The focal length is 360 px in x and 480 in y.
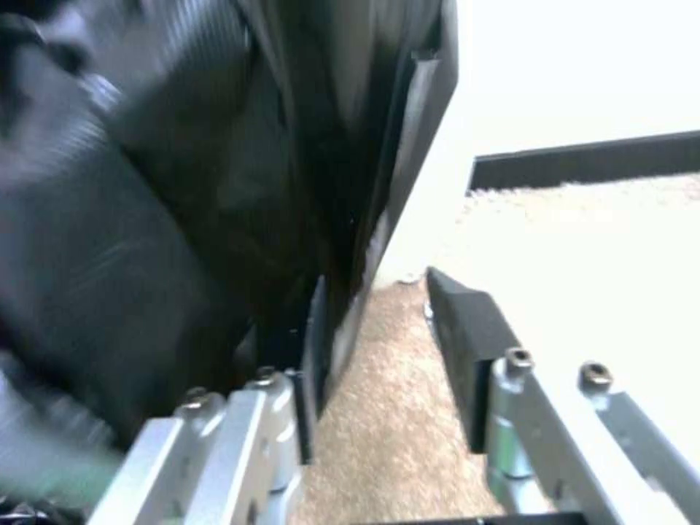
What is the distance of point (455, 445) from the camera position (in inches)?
13.70

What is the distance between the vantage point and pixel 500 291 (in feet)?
1.487
